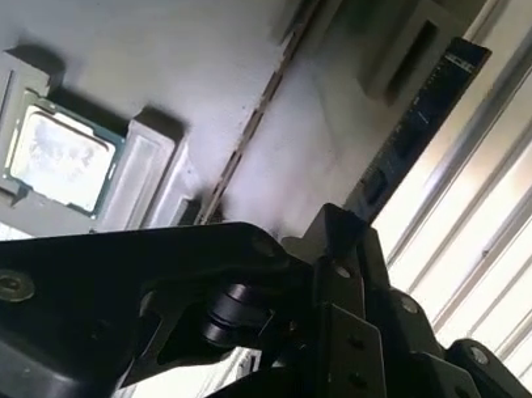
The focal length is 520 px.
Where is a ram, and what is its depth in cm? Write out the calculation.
Location: (419, 111)
Edges: (355, 213), (474, 44)
Size in the image = √((474 - 355)² + (213 - 44)²) = 207 px
Real size ≈ 5.4 cm
Distance = focal length · real size / size in the image = 520 · 5.4 / 207 = 13.6 cm
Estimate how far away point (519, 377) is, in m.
0.265
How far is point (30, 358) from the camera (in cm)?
6.6
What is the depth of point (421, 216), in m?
0.222
